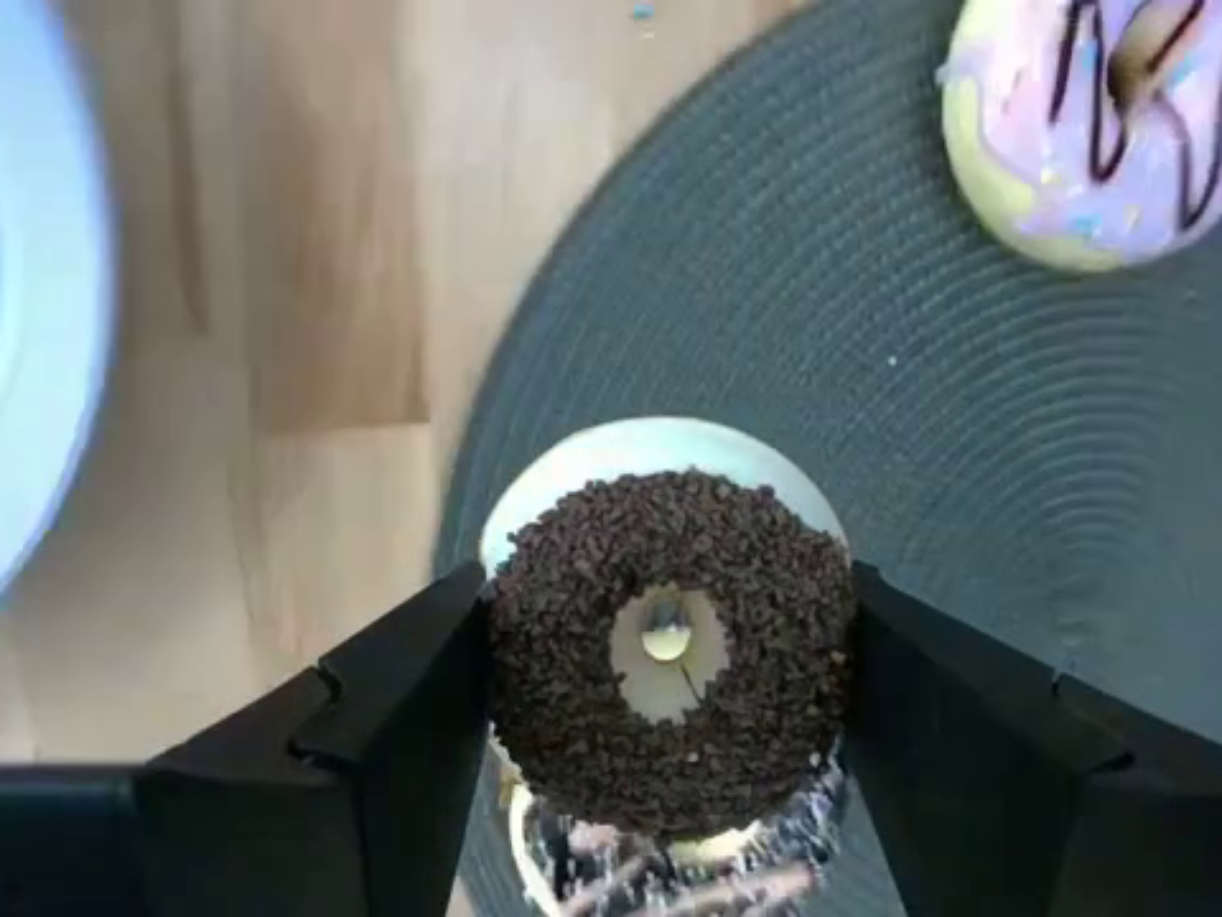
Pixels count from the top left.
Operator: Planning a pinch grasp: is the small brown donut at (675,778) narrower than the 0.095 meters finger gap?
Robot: Yes.
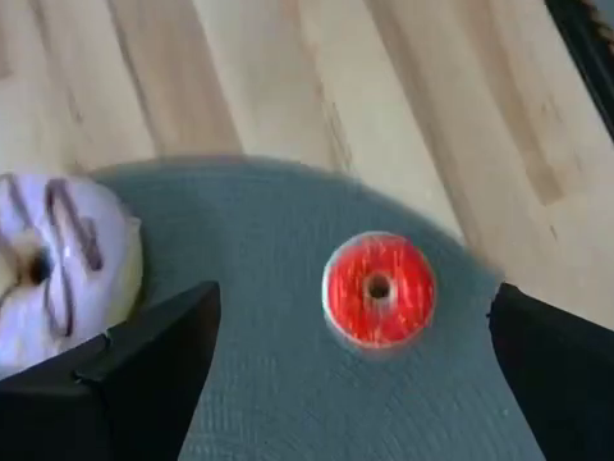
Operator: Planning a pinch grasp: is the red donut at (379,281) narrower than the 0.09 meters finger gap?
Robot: Yes.
